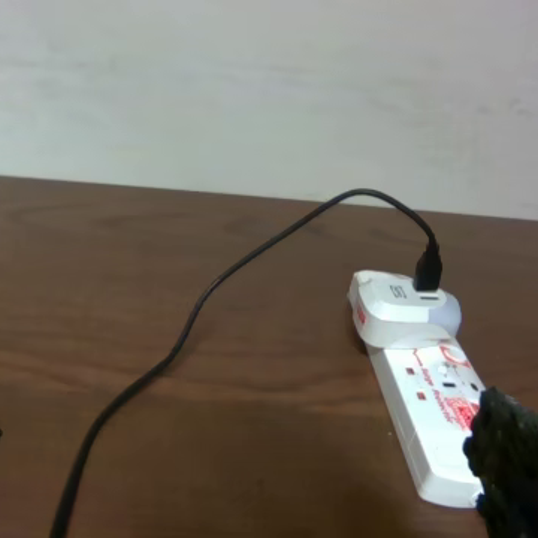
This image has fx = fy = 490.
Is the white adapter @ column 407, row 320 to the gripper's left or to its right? right
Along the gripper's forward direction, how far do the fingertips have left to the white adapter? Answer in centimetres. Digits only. 21.2
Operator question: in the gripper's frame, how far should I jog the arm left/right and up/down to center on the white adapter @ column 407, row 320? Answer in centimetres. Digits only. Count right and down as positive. [12.7, 9.8]
